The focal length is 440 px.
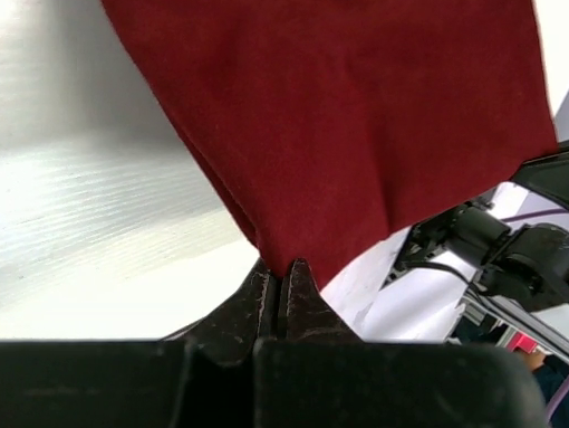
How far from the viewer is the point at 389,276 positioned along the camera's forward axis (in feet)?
1.660

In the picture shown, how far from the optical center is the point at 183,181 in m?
0.222

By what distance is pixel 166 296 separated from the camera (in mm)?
260

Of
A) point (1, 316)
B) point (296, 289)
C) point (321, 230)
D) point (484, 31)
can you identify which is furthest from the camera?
point (484, 31)

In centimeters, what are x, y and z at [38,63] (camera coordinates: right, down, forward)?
(-8.4, -5.1, 15.1)

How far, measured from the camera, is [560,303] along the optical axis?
1.375ft

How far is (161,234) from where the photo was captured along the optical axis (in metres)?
0.231

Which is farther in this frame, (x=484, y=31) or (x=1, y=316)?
(x=484, y=31)

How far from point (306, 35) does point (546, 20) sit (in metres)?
0.347

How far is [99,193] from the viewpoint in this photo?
19.4cm

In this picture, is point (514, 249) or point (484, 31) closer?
point (484, 31)

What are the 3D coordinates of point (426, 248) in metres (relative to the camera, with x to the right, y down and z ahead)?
(0.164, 0.040, 0.497)

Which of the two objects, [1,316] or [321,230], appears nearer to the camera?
[321,230]

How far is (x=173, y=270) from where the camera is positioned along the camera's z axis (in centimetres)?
25.2

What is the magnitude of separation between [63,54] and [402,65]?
15.4 centimetres

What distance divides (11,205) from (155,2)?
9.4 centimetres

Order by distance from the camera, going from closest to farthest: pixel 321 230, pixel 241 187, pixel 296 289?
pixel 296 289 < pixel 241 187 < pixel 321 230

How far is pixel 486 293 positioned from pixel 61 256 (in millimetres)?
438

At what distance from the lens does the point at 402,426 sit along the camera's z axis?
0.030 m

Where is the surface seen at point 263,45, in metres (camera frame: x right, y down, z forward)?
(-0.008, -0.068, 0.177)

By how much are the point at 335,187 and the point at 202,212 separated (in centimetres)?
8.7

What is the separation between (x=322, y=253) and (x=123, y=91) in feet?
0.333

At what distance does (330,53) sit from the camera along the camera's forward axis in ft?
0.652
